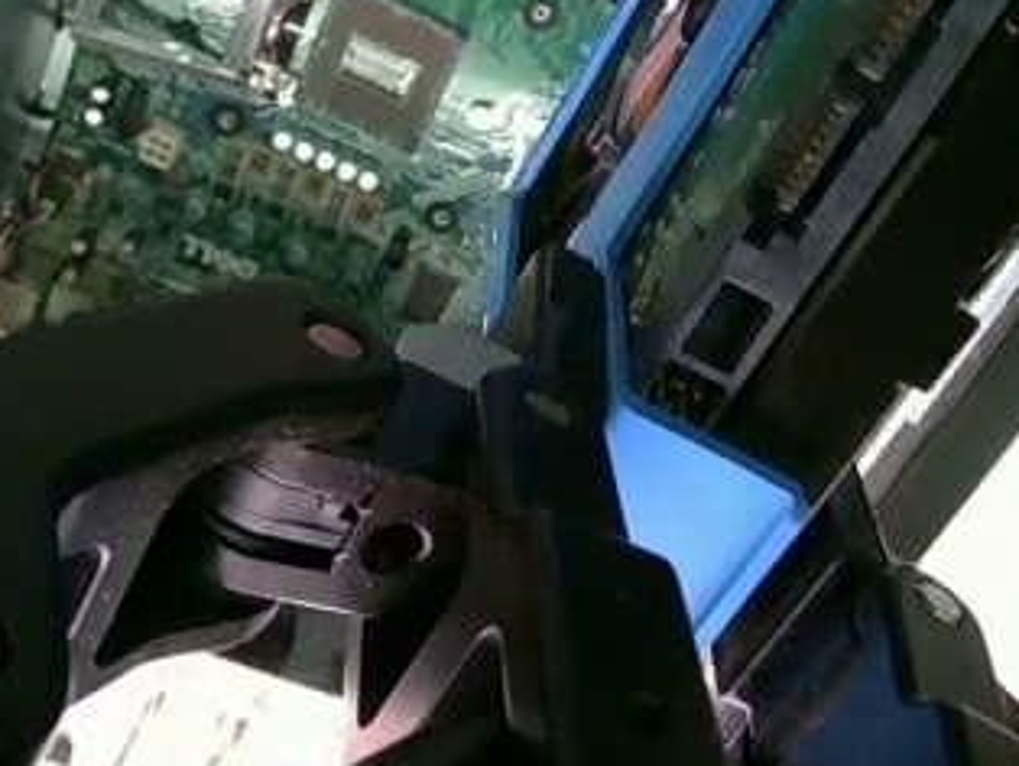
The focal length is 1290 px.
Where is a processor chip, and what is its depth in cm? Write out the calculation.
Location: (384, 60)
Opposite edges: (320, 39), (438, 93)
Apparent size = sqrt((438 - 320)^2 + (93 - 39)^2) = 130 px
Real size ≈ 4.0 cm
Depth = focal length * real size / apparent size = 1290 * 4.0 / 130 = 39.7 cm
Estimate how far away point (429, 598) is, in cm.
11.4
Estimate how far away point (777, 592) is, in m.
0.14
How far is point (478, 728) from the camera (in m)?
0.09
